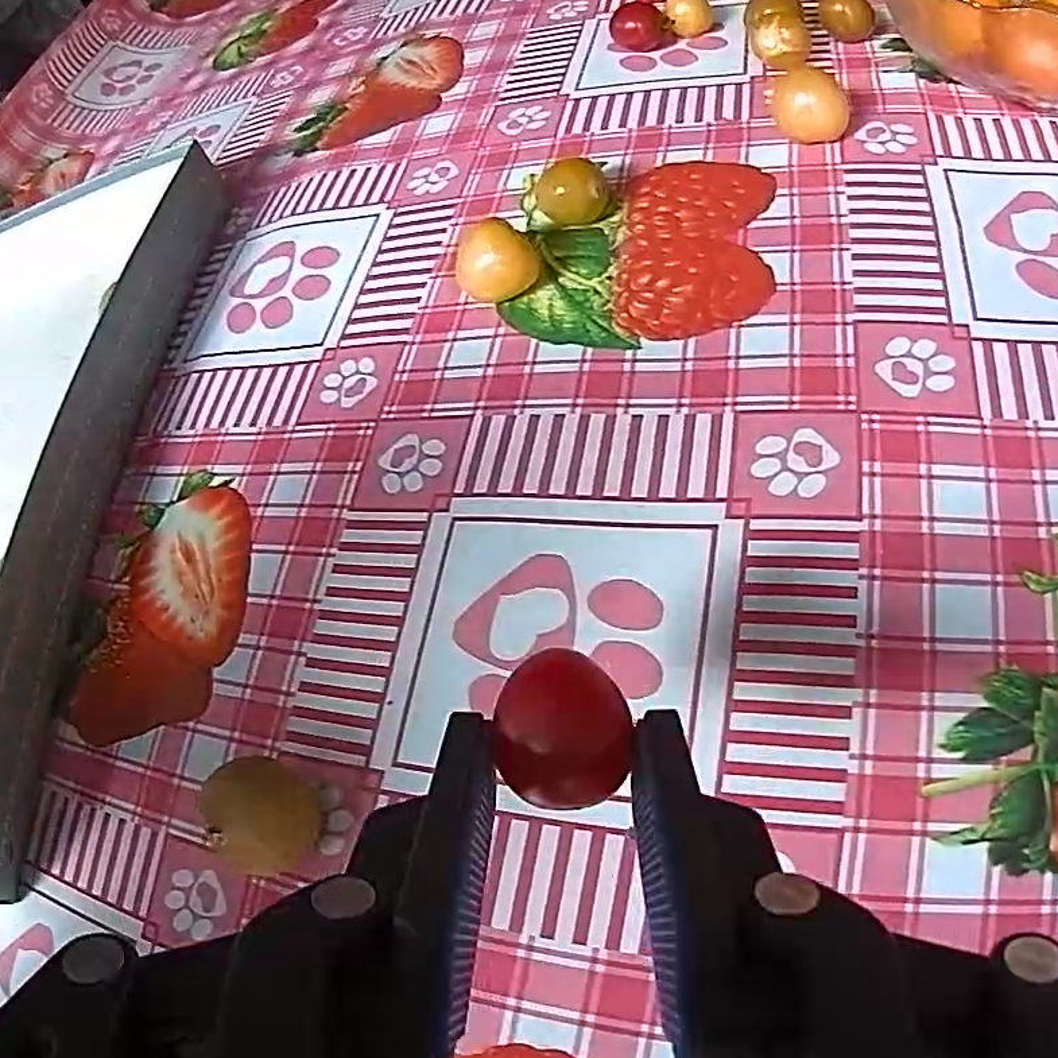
Is the white tray at pixel (42,325) most distant from the left or right edge of the photo?
(A) right (B) left
A
If the photo were flipped horizontally, which side would the white tray at pixel (42,325) be on, right or left?
(A) right (B) left
A
